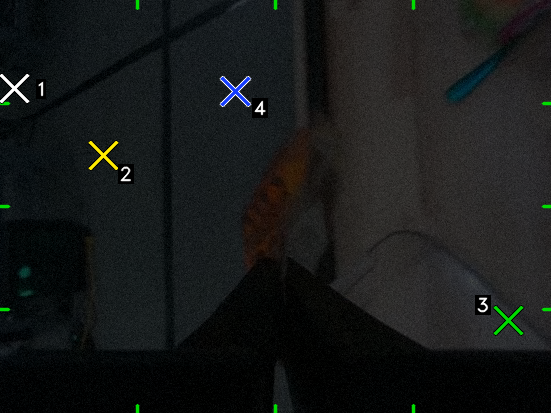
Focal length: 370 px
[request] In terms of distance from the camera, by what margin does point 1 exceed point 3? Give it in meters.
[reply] 3.23 metres
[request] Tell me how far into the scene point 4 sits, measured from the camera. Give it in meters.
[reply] 1.77 metres
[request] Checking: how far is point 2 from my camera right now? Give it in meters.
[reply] 2.50 metres
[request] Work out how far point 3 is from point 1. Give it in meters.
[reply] 4.51 metres
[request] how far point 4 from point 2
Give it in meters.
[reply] 1.26 metres
